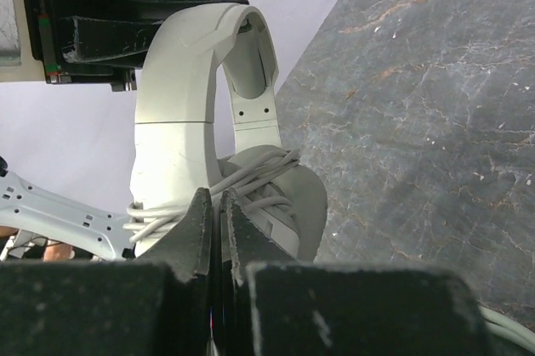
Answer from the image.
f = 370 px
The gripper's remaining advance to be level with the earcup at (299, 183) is 0.07 m.
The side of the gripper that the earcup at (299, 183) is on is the right.
